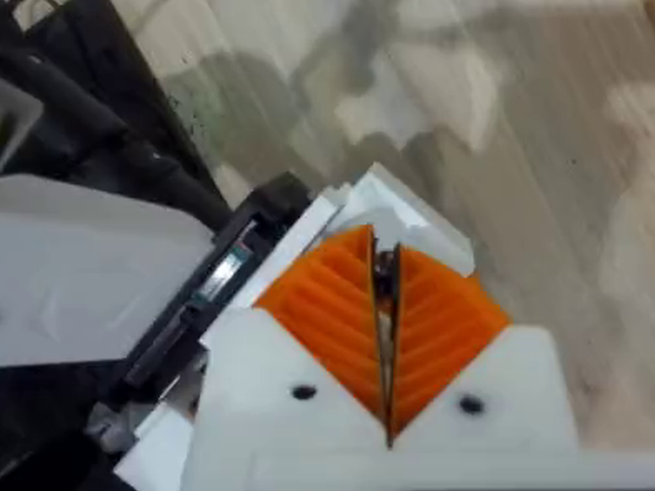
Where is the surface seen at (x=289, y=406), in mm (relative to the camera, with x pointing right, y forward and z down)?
(-8, 128, 33)

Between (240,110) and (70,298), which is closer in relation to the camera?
(70,298)

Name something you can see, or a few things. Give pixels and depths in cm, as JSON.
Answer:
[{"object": "counter", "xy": [599, 82], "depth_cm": 33.5}, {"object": "holder", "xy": [389, 205], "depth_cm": 21.8}]

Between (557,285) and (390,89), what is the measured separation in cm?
16.3

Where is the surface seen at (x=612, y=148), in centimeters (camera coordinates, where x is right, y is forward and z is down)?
(16.8, 34.4, -5.7)

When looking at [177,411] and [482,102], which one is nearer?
[177,411]

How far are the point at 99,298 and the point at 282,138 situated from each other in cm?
23.5

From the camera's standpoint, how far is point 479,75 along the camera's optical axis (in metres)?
0.35

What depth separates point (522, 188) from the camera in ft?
1.20

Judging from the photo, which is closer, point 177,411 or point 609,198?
point 177,411

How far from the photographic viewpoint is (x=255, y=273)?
21.3 centimetres

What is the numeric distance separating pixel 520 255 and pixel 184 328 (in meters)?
0.24

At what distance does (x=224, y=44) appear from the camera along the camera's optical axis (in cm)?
39.3

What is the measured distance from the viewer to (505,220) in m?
0.37

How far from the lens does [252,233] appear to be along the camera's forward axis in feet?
0.68

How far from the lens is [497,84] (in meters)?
0.35

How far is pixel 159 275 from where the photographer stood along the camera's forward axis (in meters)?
0.20

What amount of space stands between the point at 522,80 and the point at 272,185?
0.664ft
